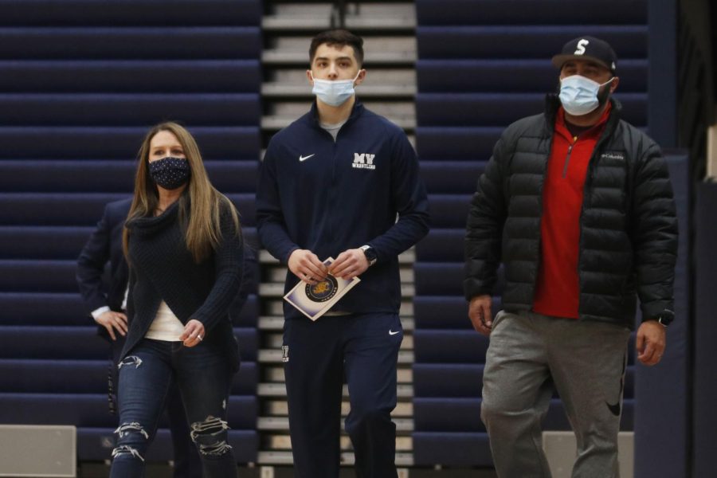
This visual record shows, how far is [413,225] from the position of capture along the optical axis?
1101cm

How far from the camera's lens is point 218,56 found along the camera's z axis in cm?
1648

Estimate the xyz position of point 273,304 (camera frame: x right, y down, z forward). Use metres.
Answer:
(-0.55, 0.42, 16.48)

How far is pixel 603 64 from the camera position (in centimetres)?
1043

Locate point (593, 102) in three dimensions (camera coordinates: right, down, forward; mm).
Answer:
(953, -553, 10375)

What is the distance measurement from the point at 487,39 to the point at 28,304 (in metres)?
3.37

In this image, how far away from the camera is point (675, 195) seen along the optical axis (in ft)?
44.6

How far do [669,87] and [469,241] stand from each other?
3.15 metres

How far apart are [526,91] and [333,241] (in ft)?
18.1

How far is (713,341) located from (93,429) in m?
4.33

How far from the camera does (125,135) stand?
1647 centimetres

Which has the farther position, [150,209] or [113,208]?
[113,208]

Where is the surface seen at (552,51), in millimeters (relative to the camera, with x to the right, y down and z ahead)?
(1214, -1175, 16047)

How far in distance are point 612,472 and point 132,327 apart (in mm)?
2251

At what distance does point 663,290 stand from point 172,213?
7.75 ft

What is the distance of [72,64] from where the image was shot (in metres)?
16.6

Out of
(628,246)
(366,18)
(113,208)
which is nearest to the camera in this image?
(628,246)

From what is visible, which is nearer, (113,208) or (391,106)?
(113,208)

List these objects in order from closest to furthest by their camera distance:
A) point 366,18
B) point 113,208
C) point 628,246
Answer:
point 628,246
point 113,208
point 366,18

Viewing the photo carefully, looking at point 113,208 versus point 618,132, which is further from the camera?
point 113,208

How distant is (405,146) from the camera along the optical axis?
11.1 meters

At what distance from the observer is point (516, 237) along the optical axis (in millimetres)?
10461

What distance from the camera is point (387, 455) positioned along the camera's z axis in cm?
1055
